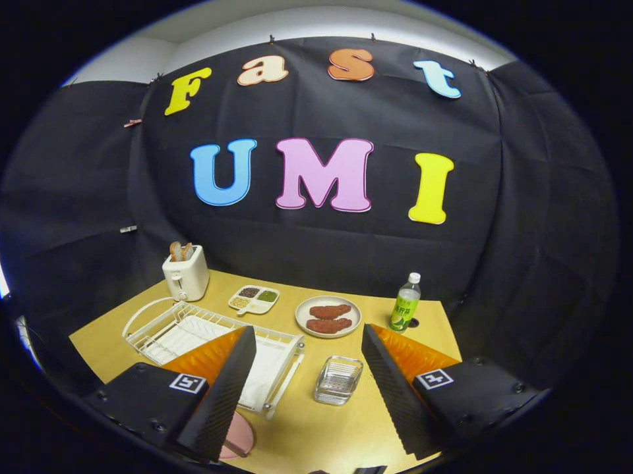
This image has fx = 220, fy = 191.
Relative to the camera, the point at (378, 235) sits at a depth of 74.8 centimeters.
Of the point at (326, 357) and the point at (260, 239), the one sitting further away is the point at (260, 239).
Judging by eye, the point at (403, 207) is 71.0 centimeters from the camera.
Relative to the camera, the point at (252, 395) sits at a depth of 30.1 centimeters.
